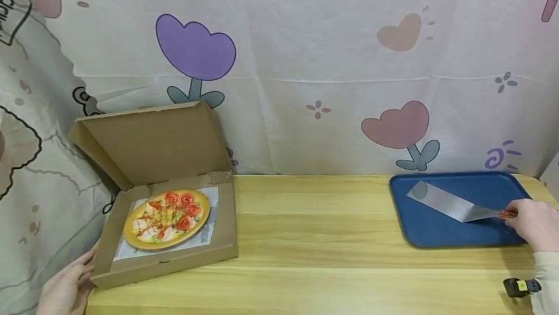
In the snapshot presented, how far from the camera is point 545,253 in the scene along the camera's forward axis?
39.8 centimetres

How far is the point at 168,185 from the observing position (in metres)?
0.796

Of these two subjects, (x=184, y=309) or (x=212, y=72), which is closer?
(x=184, y=309)

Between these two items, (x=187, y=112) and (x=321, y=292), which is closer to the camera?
(x=321, y=292)

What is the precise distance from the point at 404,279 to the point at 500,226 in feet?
0.831

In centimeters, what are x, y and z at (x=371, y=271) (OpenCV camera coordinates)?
(16.6, 23.0, 52.9)

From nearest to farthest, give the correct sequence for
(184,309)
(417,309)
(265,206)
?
(417,309), (184,309), (265,206)

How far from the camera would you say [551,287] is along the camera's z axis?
1.220ft

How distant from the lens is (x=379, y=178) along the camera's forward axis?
0.727 metres

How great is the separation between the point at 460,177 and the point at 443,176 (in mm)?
40

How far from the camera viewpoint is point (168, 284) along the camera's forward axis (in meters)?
0.581

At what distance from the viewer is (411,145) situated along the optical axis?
0.665 meters

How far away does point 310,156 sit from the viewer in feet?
2.366

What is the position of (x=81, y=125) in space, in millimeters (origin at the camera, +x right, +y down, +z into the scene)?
(-378, -69, 643)

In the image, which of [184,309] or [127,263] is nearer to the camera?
[184,309]

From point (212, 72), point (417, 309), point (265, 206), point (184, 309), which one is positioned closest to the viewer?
point (417, 309)

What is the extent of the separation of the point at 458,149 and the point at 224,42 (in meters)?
0.574

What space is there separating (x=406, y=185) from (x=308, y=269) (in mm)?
321

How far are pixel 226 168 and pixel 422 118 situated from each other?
0.492m

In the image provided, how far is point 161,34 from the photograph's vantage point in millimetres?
569

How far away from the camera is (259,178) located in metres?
0.774

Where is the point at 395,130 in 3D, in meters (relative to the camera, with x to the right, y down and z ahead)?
(0.259, -0.067, 0.636)

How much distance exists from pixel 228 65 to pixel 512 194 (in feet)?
2.252
